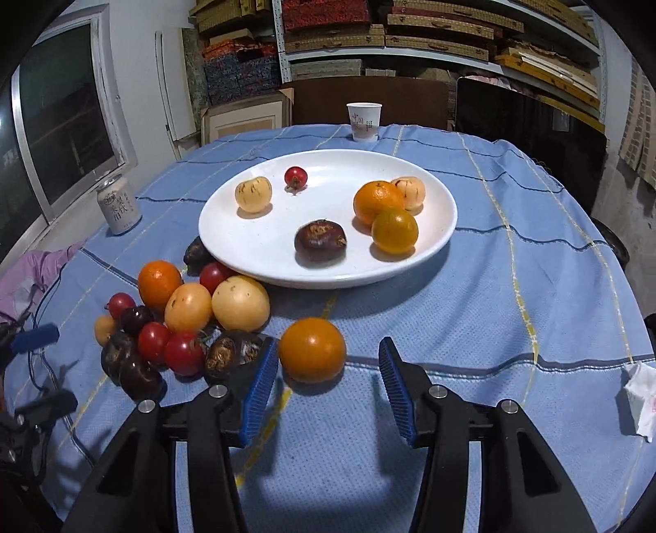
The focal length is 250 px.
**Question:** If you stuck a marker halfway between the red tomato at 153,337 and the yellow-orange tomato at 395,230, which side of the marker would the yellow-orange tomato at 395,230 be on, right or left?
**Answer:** right

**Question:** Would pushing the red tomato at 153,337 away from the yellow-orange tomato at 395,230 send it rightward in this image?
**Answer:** no

